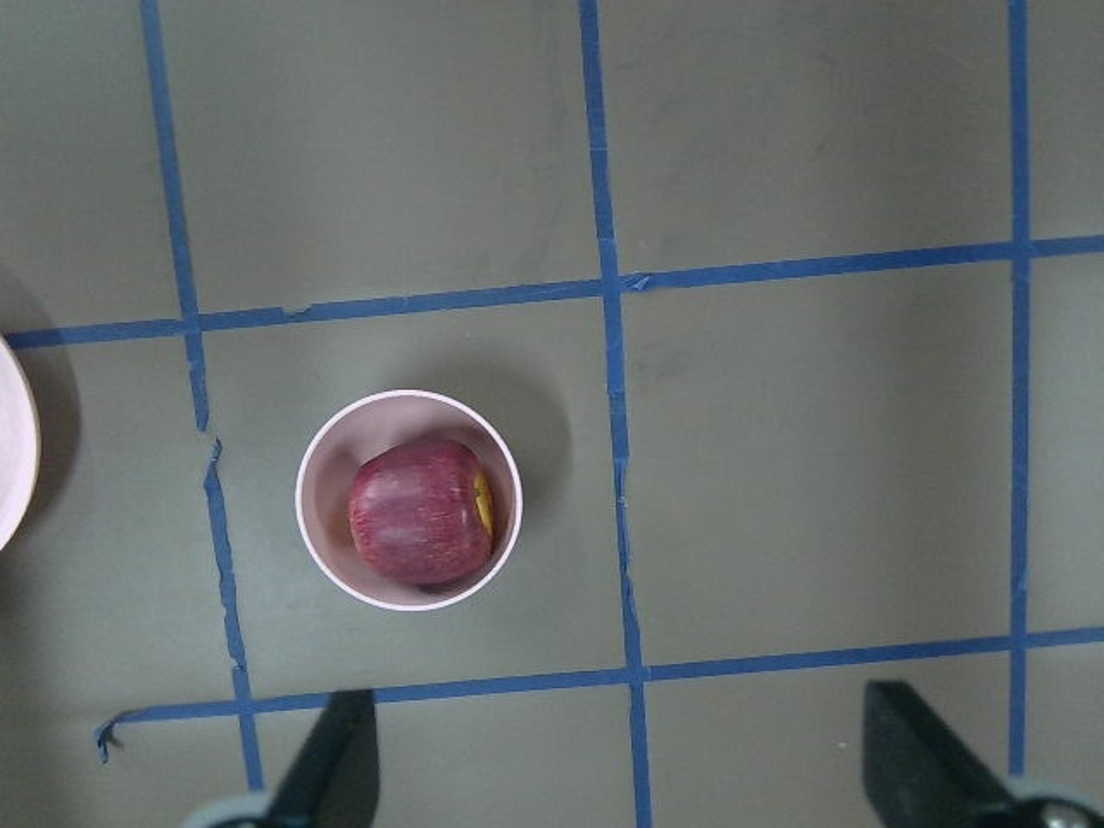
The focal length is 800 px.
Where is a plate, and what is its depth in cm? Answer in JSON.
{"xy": [21, 444], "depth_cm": 44.9}
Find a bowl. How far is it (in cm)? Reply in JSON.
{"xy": [385, 421], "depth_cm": 46.2}
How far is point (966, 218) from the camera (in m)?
0.455
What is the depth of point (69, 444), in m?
0.467
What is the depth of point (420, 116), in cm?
44.4
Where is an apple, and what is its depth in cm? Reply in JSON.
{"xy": [420, 499], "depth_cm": 40.8}
